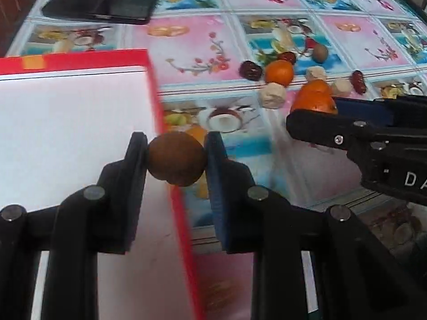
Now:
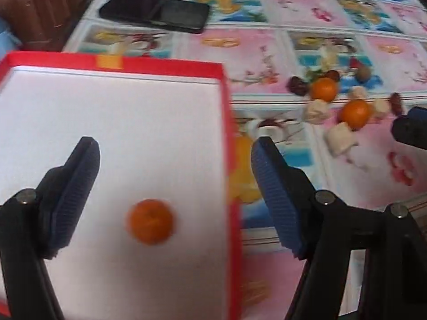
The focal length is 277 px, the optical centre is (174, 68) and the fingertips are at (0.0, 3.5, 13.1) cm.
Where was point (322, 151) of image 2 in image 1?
[281, 137]
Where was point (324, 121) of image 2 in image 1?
[281, 105]
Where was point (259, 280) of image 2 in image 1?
[229, 279]
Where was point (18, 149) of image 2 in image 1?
out of view
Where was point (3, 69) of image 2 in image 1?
out of view
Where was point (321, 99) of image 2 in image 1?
[276, 82]
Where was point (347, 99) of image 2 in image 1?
[304, 81]
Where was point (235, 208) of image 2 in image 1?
[182, 205]
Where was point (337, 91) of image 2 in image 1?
[294, 73]
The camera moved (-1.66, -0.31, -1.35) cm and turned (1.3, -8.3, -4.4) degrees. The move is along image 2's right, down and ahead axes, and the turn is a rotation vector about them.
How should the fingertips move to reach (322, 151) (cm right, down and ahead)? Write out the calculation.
Same point in image 1: (281, 137)
Lens distortion: too large to triangulate
Depth: about 23.0 cm
Right of the camera: about 14.2 cm
Down from the camera: about 7.9 cm
From the fingertips = (right, down, depth) - fingertips = (14.2, 7.9, 23.0) - (0.0, 3.5, 13.1) = (14.2, 4.4, 9.9) cm
Between the fingers? no
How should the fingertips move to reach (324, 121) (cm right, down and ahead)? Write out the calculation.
Same point in image 1: (281, 105)
Lens distortion: too large to triangulate
Depth: about 25.7 cm
Right of the camera: about 15.8 cm
Down from the camera: about 5.5 cm
From the fingertips = (right, down, depth) - fingertips = (15.8, 5.5, 25.7) - (0.0, 3.5, 13.1) = (15.8, 2.0, 12.6) cm
Between the fingers? no
